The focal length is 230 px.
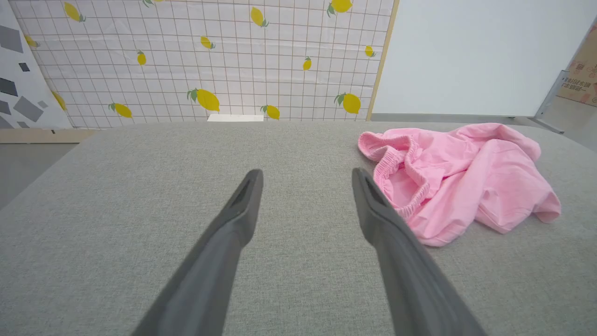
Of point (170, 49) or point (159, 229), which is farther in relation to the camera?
point (170, 49)

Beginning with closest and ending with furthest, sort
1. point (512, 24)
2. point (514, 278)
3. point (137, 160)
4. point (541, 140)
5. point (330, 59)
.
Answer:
point (514, 278) < point (137, 160) < point (541, 140) < point (330, 59) < point (512, 24)

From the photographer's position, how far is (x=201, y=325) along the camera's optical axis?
5.3cm

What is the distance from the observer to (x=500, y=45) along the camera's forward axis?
1.079 metres

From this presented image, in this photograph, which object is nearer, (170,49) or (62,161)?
(62,161)

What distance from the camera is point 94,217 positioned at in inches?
9.34

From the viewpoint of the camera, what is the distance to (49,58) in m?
0.735

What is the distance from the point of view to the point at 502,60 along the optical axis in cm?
112.7

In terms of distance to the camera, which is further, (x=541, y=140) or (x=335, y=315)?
(x=541, y=140)

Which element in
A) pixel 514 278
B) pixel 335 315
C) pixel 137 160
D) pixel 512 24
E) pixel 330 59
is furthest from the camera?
pixel 512 24

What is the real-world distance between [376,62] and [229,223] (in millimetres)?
958

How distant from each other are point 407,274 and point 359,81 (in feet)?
3.131

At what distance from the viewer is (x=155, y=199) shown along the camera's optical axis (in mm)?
258

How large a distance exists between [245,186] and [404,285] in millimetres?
65

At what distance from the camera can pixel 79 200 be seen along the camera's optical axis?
25.7 cm

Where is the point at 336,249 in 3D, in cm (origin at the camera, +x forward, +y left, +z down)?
(22.1, -3.9, 8.9)

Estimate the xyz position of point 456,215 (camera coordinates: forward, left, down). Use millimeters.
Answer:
(226, -162, 58)

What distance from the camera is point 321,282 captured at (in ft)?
0.645

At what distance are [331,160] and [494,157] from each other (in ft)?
0.797

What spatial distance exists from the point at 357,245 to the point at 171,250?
179 mm

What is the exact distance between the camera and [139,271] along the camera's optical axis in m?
0.194

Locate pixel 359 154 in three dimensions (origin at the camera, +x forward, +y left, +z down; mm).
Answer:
(354, -97, -7)

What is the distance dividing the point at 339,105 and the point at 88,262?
0.921m
